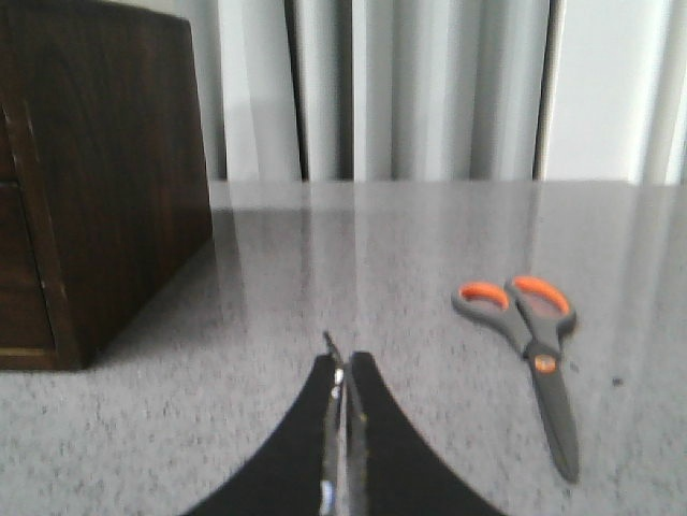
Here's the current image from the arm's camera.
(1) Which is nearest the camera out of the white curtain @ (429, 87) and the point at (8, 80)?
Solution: The point at (8, 80).
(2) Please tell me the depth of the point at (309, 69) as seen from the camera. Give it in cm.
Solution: 69.9 centimeters.
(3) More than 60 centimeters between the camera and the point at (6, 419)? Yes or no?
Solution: No.
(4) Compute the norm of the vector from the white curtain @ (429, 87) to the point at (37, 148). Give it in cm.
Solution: 54.3 centimeters.
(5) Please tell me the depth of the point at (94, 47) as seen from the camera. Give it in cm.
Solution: 31.0 centimeters.
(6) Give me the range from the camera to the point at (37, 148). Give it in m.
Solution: 0.262 meters.
